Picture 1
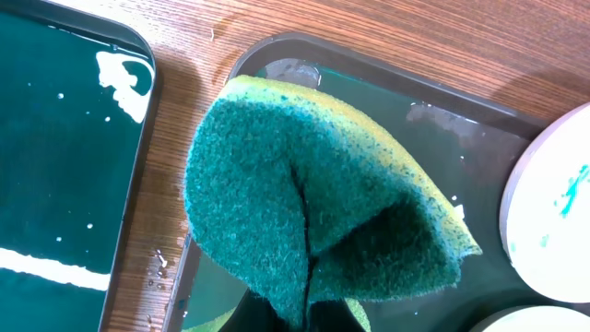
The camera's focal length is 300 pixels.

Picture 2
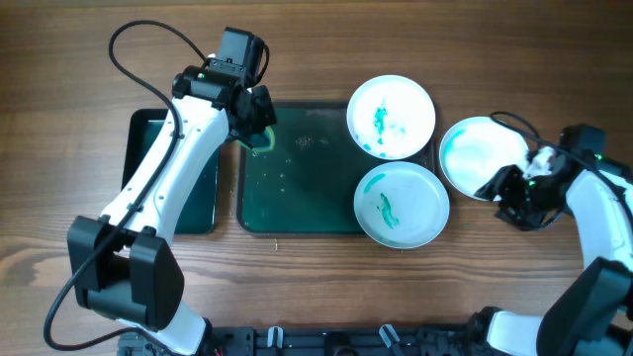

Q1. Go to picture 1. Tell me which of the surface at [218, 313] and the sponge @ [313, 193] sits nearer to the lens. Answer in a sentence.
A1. Measured from the camera, the closer of the surface at [218, 313] and the sponge @ [313, 193] is the sponge @ [313, 193].

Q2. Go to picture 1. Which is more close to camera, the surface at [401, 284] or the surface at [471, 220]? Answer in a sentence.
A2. In the comparison between the surface at [401, 284] and the surface at [471, 220], the closer to the camera is the surface at [401, 284].

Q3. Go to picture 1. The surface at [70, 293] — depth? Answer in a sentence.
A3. The estimated depth of the surface at [70, 293] from the camera is 0.222 m.

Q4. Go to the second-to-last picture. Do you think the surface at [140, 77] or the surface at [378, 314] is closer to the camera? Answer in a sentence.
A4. Comparing how far the surface at [140, 77] and the surface at [378, 314] are from the camera, the nearer is the surface at [140, 77].

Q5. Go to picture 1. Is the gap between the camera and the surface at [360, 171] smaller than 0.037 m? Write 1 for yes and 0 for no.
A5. 0

